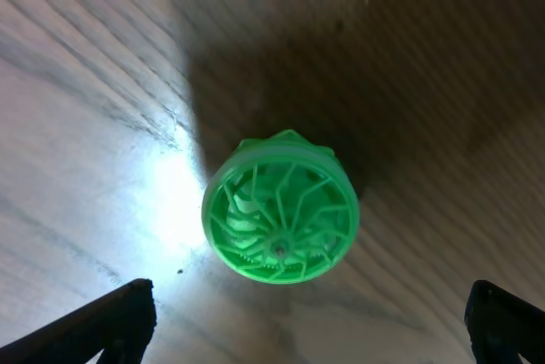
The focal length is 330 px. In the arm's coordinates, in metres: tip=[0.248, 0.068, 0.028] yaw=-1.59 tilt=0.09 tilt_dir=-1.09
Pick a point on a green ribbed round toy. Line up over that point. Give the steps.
Green ribbed round toy: at (282, 208)
Spot straight below the gripper: (299, 262)
Gap right in the picture ≈ -0.005 m
Gap up in the picture ≈ 0.022 m
Picture right, in the arm's axes = (cos(yaw), sin(yaw)) = (cos(-1.59), sin(-1.59)) = (-0.019, -1.000)
Picture up, in the arm's axes = (-sin(yaw), cos(yaw)) = (1.000, -0.019)
Move = gap right · picture right + gap up · picture up = -0.005 · (-0.019, -1.000) + 0.022 · (1.000, -0.019) = (0.022, 0.005) m
Target = tip + move = (0.248, 0.068) + (0.022, 0.005) = (0.270, 0.073) m
Length of the move = √(0.022² + 0.005²) = 0.023 m
Lined up before the move (within 0.02 m)? 0.023 ≥ 0.02, so no
